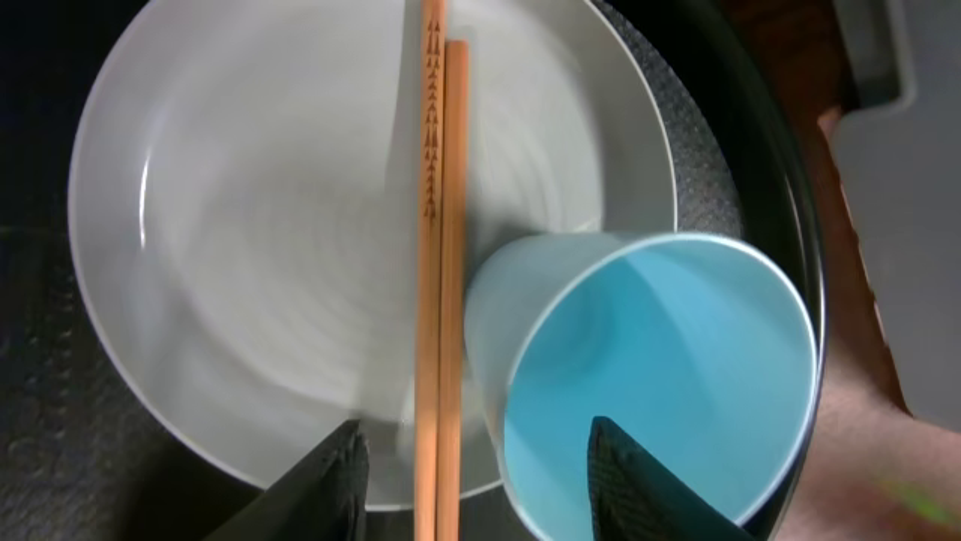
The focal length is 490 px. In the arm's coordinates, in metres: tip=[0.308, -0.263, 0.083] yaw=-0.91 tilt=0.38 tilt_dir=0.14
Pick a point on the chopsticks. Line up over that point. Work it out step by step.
Chopsticks: at (437, 226)
Going straight down, the gripper lands at: (438, 348)
Offset right in the picture: about 0.001 m
Offset up in the picture: about 0.040 m
Picture right, in the arm's axes = (cos(yaw), sin(yaw)) = (cos(-0.91), sin(-0.91)) = (0.614, -0.790)
Picture up, in the arm's axes = (-sin(yaw), cos(yaw)) = (0.790, 0.614)
Move = offset right * picture right + offset up * picture up = 0.001 * (0.614, -0.790) + 0.040 * (0.790, 0.614) = (0.032, 0.024) m
Target = tip + move = (0.308, -0.263) + (0.032, 0.024) = (0.340, -0.239) m
Distance to move = sqrt(0.032^2 + 0.024^2) = 0.040 m
Lined up to begin with (within 0.02 m)? 0.040 >= 0.02, so no
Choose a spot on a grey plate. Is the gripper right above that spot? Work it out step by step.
Grey plate: at (257, 256)
Going straight down, the gripper lands at: (438, 348)
Offset right in the picture: about -0.059 m
Offset up in the picture: about 0.029 m
Picture right, in the arm's axes = (cos(yaw), sin(yaw)) = (cos(-0.91), sin(-0.91)) = (0.614, -0.790)
Picture up, in the arm's axes = (-sin(yaw), cos(yaw)) = (0.790, 0.614)
Move = offset right * picture right + offset up * picture up = -0.059 * (0.614, -0.790) + 0.029 * (0.790, 0.614) = (-0.013, 0.064) m
Target = tip + move = (0.308, -0.263) + (-0.013, 0.064) = (0.295, -0.199) m
Distance to move = sqrt((-0.013)^2 + 0.064^2) = 0.065 m
Lined up (within 0.02 m)? 0.065 >= 0.02, so no
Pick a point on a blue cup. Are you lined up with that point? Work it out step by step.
Blue cup: at (661, 377)
Going straight down, the gripper lands at: (438, 348)
Offset right in the picture: about 0.065 m
Offset up in the picture: about -0.005 m
Picture right, in the arm's axes = (cos(yaw), sin(yaw)) = (cos(-0.91), sin(-0.91)) = (0.614, -0.790)
Picture up, in the arm's axes = (-sin(yaw), cos(yaw)) = (0.790, 0.614)
Move = offset right * picture right + offset up * picture up = 0.065 * (0.614, -0.790) + (-0.005) * (0.790, 0.614) = (0.036, -0.054) m
Target = tip + move = (0.308, -0.263) + (0.036, -0.054) = (0.344, -0.317) m
Distance to move = sqrt(0.036^2 + (-0.054)^2) = 0.065 m
Lined up (within 0.02 m)? 0.065 >= 0.02, so no
